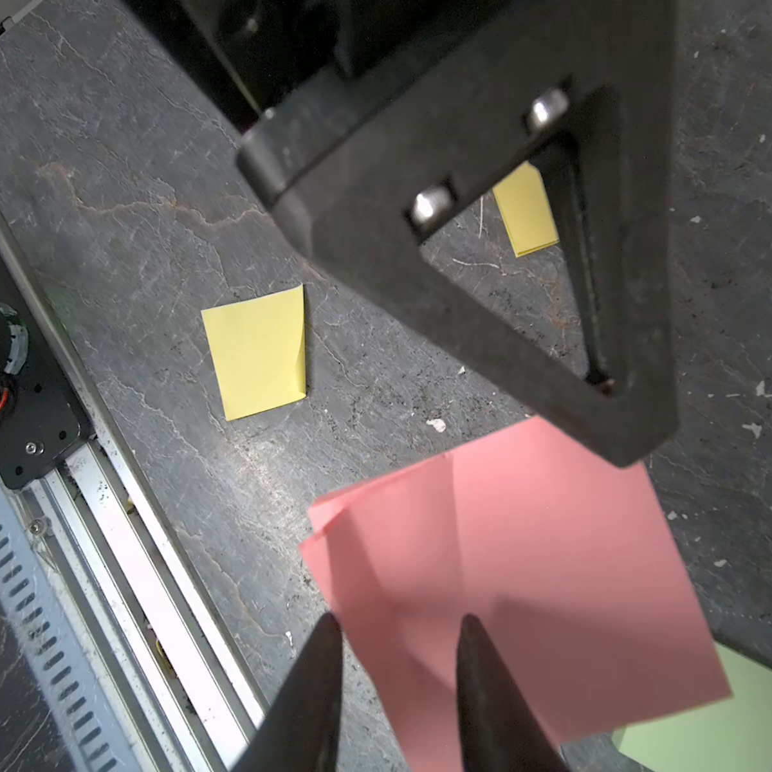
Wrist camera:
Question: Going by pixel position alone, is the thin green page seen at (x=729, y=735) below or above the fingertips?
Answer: below

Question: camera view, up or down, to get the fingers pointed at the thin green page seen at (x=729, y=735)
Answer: down

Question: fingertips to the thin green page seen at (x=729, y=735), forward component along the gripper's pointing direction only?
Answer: 7.8 cm

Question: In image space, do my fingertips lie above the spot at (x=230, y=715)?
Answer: yes

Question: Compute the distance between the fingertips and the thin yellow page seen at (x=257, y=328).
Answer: 25.3 cm

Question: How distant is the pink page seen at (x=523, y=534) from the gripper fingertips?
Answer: 3.3 cm

